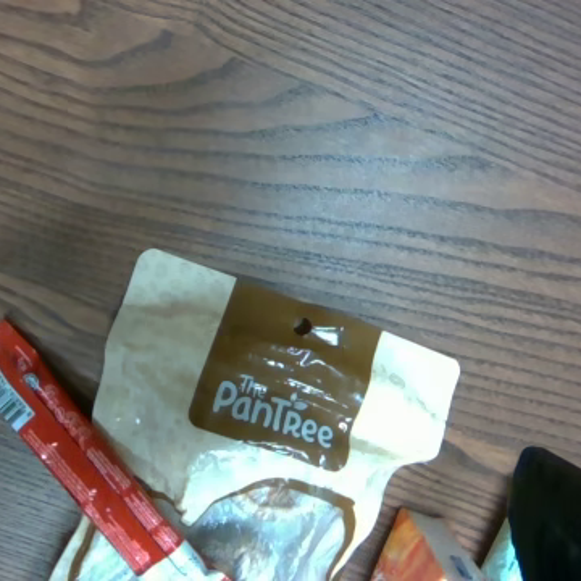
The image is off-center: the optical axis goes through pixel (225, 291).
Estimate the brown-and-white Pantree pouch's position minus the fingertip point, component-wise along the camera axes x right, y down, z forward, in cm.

(1.9, 1.4, 12.5)

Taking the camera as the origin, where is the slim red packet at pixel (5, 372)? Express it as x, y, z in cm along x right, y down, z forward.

(-9.7, 3.5, 23.2)

